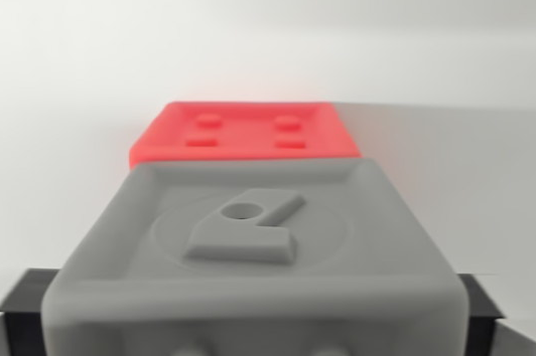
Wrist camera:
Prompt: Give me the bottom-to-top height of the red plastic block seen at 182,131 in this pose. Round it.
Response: It's 5 centimetres tall.

